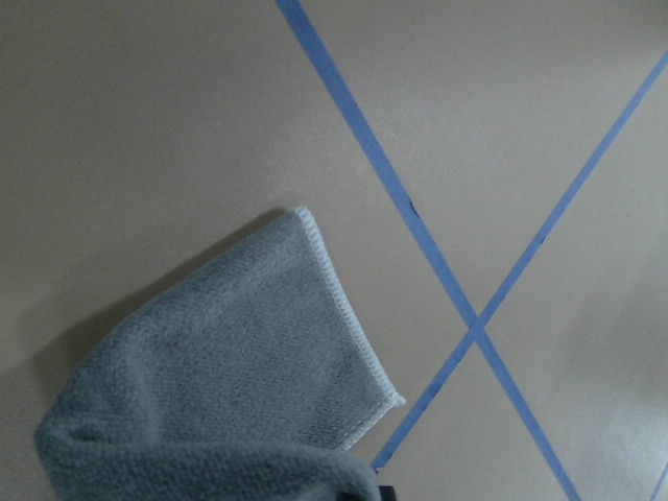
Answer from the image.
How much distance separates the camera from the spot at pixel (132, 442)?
It's 0.176 meters away.
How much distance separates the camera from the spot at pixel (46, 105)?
It's 0.164 meters away.
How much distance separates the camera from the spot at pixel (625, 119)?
It's 0.387 meters away.
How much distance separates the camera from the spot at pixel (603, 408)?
It's 0.434 meters away.
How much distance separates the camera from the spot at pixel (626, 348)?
It's 0.444 meters away.
